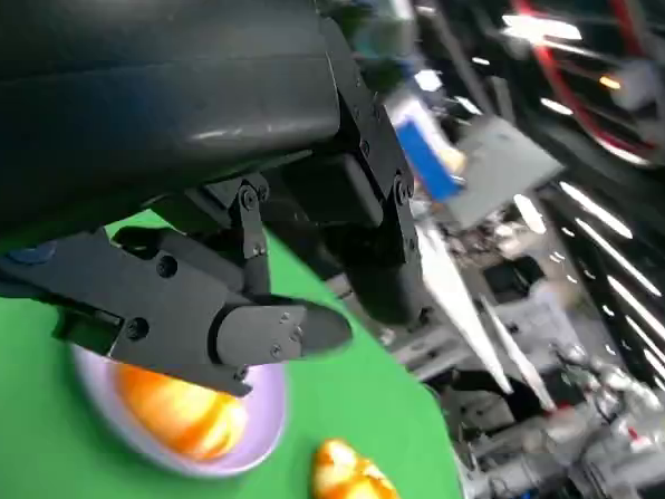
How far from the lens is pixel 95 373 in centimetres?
26.1

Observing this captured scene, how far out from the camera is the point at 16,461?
21.7 centimetres

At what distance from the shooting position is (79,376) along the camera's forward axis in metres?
0.269

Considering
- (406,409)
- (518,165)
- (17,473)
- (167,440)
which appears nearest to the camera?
(17,473)

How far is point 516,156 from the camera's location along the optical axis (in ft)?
4.860

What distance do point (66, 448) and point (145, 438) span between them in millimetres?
40

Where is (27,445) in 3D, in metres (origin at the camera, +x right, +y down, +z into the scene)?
(-0.155, 0.100, 0.224)

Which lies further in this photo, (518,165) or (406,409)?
(518,165)

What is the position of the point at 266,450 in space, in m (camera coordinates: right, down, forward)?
(-0.051, 0.154, 0.334)

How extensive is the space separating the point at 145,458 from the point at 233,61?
10.86 inches

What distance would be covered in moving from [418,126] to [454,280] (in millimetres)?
629

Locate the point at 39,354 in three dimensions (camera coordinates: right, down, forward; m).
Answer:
(-0.169, 0.061, 0.256)

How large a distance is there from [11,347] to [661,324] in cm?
498.5

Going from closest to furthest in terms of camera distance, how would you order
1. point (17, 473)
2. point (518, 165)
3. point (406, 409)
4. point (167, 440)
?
1. point (17, 473)
2. point (167, 440)
3. point (406, 409)
4. point (518, 165)

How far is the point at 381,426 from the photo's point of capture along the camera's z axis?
1.842 ft

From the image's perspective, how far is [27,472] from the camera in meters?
0.218

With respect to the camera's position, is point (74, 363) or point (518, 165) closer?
point (74, 363)

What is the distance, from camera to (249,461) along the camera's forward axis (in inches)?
12.34

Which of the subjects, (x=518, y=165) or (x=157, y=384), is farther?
(x=518, y=165)

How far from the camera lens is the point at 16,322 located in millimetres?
256

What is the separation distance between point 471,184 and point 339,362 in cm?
111.3

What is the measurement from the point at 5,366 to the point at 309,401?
11.34 inches

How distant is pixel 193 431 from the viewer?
0.935ft
